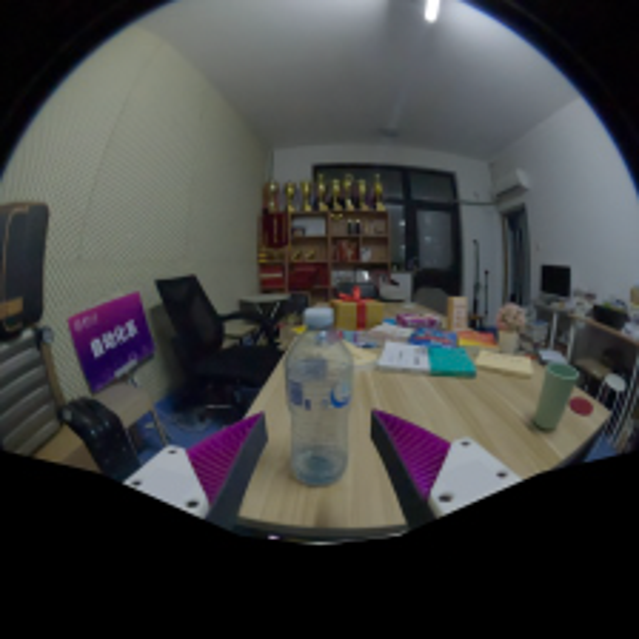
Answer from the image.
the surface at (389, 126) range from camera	2.53 m
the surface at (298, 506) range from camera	0.22 m
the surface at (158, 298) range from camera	1.51 m
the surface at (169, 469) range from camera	0.07 m
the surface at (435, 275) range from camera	3.58 m
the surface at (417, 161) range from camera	3.17 m
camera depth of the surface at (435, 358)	0.66 m
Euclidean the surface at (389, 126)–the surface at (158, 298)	3.39 m
